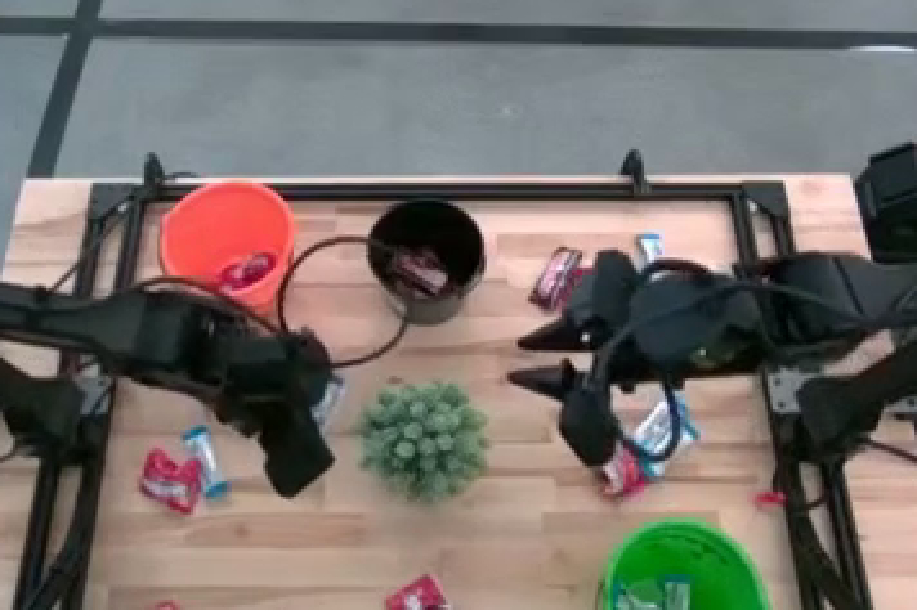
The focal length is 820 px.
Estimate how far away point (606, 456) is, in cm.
62.2
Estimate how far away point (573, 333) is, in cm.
70.2
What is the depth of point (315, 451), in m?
0.75
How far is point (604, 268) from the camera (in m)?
0.62
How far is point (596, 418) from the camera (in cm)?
60.6
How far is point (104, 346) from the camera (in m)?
0.64
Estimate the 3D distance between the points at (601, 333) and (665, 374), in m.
0.08
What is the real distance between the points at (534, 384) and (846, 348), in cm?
23.6
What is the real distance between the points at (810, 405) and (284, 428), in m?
0.57
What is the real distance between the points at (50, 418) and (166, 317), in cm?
32.4
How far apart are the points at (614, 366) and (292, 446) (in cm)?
30.7
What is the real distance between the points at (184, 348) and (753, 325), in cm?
42.8
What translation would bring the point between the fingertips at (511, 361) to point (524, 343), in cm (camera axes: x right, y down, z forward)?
1.2, -1.6, 0.3
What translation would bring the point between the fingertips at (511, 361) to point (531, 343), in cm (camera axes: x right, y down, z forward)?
1.8, -1.6, 0.1
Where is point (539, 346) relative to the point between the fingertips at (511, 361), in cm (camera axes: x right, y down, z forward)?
2.5, -1.3, 0.2
